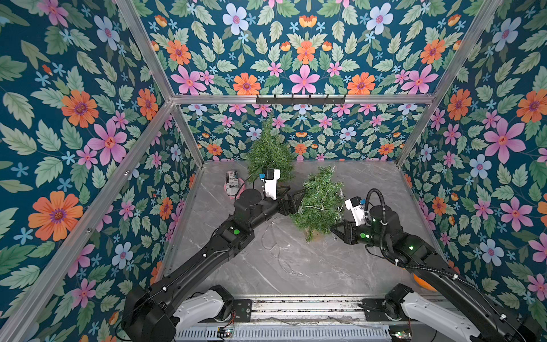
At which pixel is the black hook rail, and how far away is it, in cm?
(309, 100), 93.3 cm
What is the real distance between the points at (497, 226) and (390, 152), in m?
0.63
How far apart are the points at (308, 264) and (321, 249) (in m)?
0.09
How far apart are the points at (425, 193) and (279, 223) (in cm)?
74.8
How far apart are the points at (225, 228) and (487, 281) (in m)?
0.91
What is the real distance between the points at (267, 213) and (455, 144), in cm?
82.6
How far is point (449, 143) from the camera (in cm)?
88.8
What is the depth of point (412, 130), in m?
1.10
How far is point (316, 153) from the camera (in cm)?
122.7
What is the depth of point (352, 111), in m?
1.02
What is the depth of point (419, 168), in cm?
110.1
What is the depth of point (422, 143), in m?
1.07
